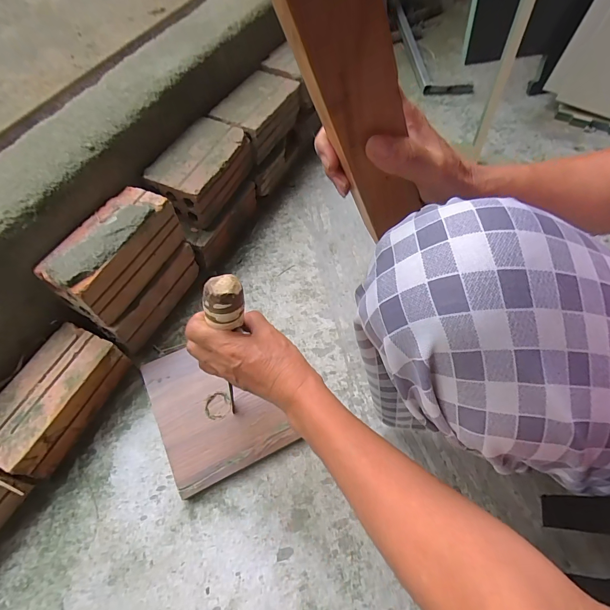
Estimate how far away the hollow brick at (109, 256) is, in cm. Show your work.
Edge pixels: (167, 199), (79, 303)
Real span ≈ 17.6 cm
Span in the image = √((167 - 79)² + (303 - 199)²) = 136 px
Focal length ≈ 360 px
Depth = focal length × real span / span in the image = 360 × 17.6 / 136 = 46.6 cm
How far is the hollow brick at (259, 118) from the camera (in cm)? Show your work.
Edge pixels: (208, 115), (299, 83)
Real span ≈ 17.3 cm
Span in the image = √((299 - 208)² + (115 - 83)²) = 96 px
Depth = focal length × real span / span in the image = 360 × 17.3 / 96 = 64.9 cm
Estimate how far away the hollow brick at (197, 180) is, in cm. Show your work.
Edge pixels: (241, 128), (172, 204)
Real span ≈ 16.0 cm
Span in the image = √((241 - 172)² + (204 - 128)²) = 103 px
Depth = focal length × real span / span in the image = 360 × 16.0 / 103 = 55.9 cm
